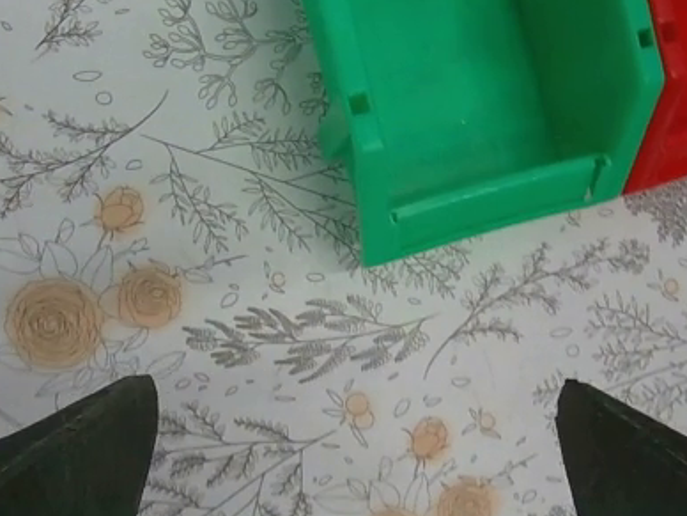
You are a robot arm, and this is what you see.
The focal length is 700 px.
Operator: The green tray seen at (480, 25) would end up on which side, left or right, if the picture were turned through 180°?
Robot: left
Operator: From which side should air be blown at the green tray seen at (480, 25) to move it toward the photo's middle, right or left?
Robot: right
